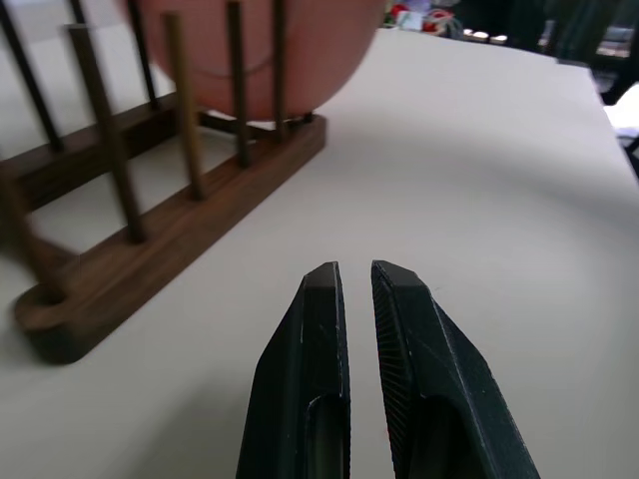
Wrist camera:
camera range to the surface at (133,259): 0.150 m
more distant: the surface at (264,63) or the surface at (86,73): the surface at (264,63)
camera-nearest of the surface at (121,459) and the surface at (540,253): the surface at (121,459)
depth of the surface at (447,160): 0.276 m
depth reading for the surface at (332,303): 0.076 m
